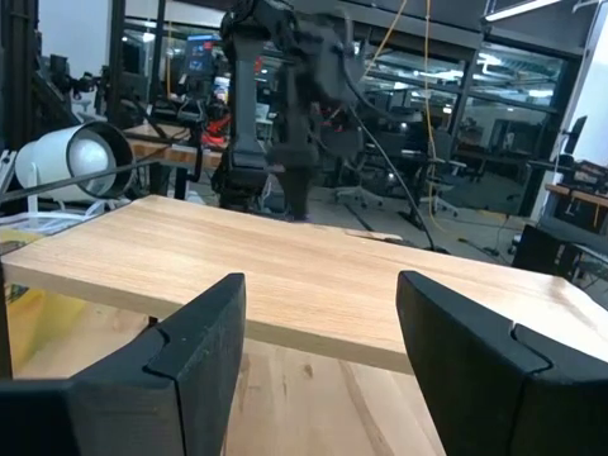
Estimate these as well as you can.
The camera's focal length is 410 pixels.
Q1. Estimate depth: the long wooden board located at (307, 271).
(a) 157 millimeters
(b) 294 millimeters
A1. b

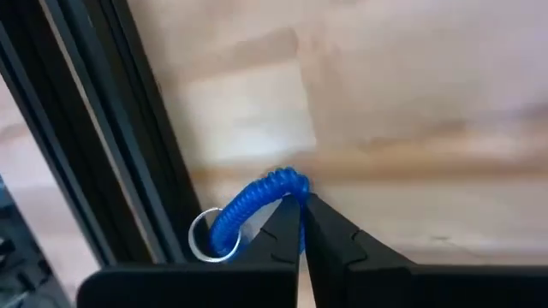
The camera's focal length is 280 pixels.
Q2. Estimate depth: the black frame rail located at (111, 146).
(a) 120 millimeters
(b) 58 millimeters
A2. a

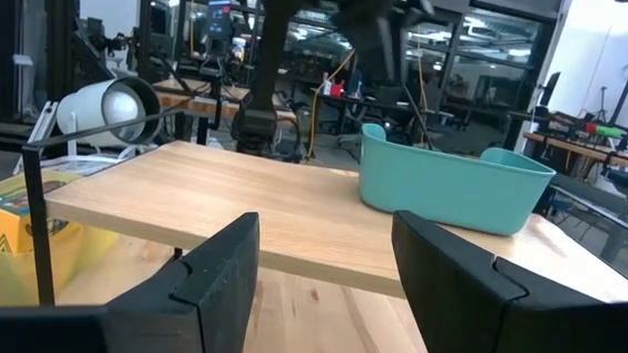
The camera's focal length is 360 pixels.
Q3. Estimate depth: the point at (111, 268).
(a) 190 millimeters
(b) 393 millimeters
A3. b

